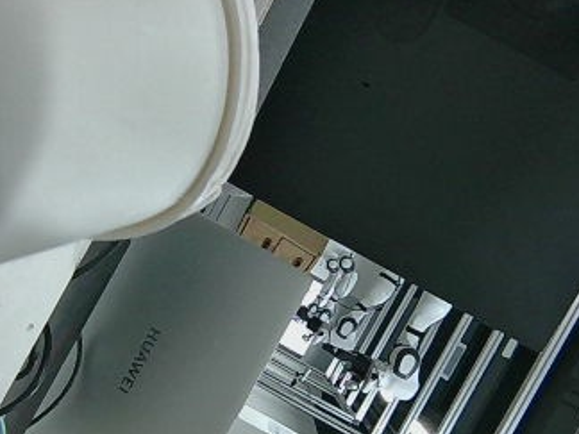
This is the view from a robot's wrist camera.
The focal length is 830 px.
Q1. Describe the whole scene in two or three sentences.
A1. A tilted view shows a large smooth white rounded object at the upper left and a big dark, screen-like panel at the upper right. Below them is a grey laptop lid marked HUAWEI, with black cables to its left. In the gap between the lid and the panel are a brown wooden-looking piece and what looks like white robotic equipment among metal rails.

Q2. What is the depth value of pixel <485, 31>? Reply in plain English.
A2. 68.8 cm, roughly.

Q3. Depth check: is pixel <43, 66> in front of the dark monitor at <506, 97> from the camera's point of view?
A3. yes

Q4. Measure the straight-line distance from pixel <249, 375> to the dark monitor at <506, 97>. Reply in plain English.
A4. I get 33.8 cm.

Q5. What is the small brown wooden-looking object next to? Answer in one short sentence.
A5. It is next to the grey laptop lid, between it and the large dark panel.

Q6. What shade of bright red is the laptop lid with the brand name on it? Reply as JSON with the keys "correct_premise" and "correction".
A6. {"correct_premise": false, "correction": "The laptop lid is grey, not bright red."}

